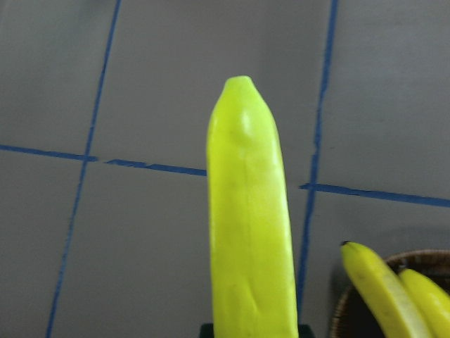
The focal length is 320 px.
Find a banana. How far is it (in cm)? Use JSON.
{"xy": [378, 285], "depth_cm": 32.1}
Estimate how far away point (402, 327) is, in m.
0.29
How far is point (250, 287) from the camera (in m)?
0.11
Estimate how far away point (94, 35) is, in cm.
62.7
